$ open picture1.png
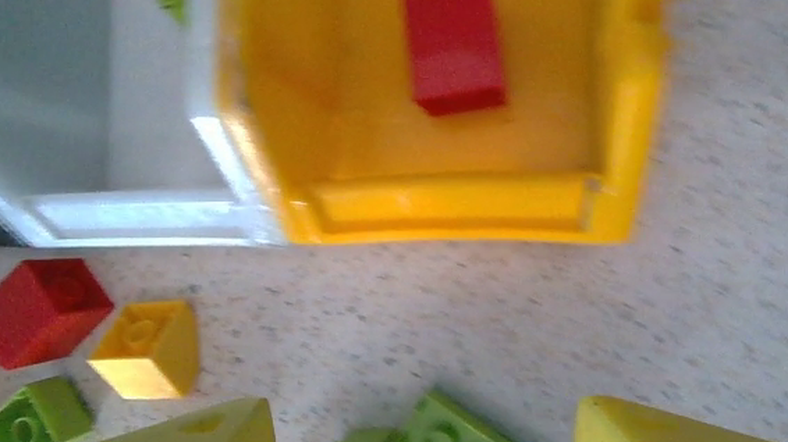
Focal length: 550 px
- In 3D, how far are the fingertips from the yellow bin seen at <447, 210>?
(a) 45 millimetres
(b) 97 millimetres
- (b)
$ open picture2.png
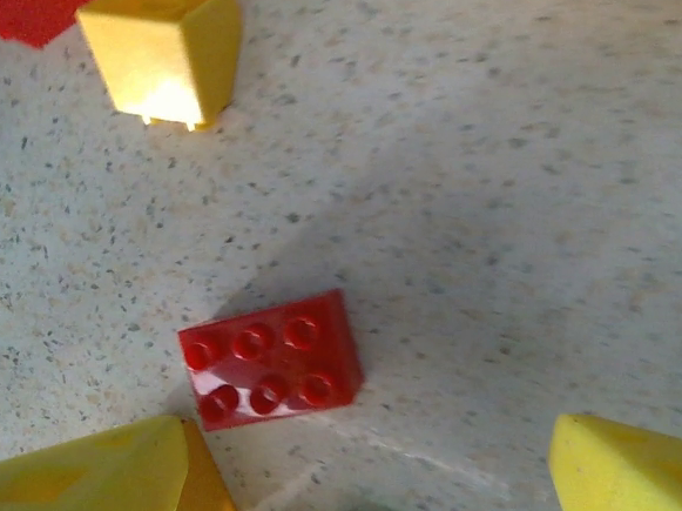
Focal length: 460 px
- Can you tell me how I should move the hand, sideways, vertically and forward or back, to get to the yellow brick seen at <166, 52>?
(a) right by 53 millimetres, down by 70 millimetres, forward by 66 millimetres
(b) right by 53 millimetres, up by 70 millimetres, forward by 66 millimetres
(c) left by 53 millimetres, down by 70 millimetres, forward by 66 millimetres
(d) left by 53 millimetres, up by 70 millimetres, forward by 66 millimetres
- (d)
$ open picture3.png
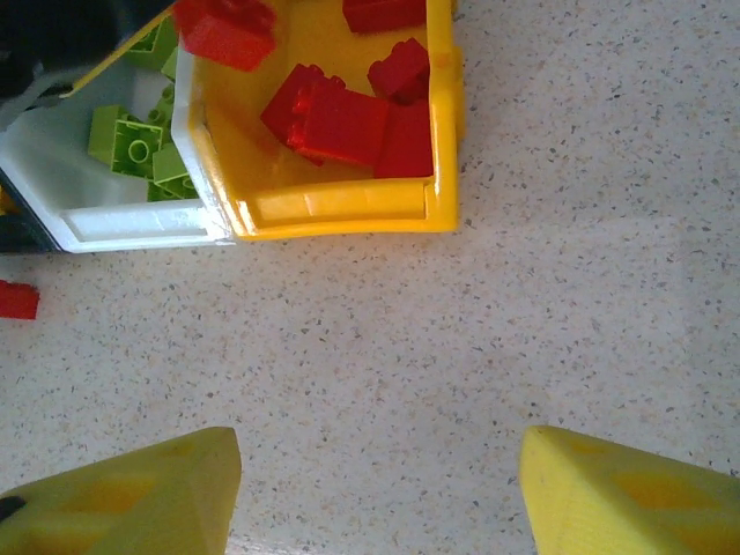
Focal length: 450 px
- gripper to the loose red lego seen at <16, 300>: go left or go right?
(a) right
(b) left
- (b)
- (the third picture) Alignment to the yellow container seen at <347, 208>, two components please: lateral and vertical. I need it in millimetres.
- left by 14 millimetres, up by 5 millimetres
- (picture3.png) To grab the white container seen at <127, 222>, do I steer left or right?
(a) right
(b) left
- (b)
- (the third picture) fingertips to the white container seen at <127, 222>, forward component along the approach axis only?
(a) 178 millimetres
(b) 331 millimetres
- (a)
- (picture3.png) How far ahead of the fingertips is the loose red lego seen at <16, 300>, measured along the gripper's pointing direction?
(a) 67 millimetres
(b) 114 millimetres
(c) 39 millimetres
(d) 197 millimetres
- (d)
